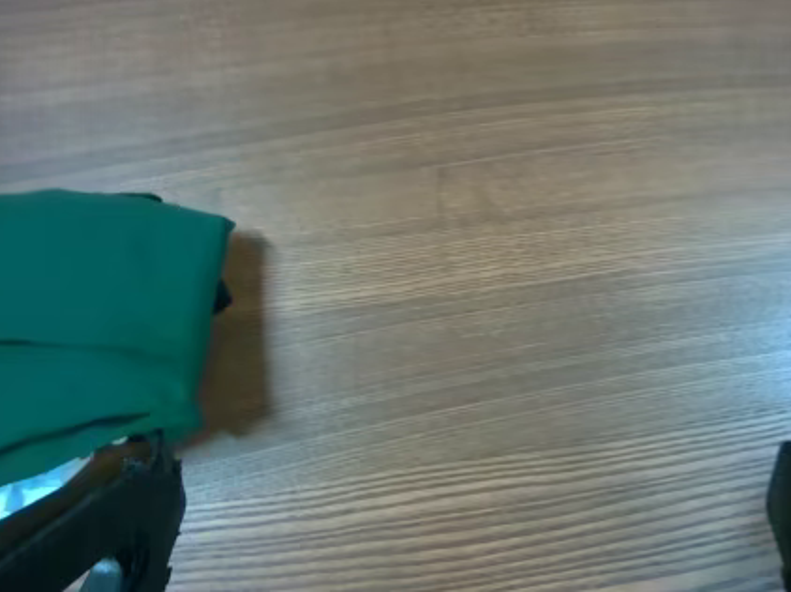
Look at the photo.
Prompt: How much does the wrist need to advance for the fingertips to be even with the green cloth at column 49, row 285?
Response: 22.3 cm

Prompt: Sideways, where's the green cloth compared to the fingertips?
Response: 24.0 cm left

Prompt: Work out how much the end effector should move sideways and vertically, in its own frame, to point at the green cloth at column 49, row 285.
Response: 24.0 cm left; 9.0 cm down

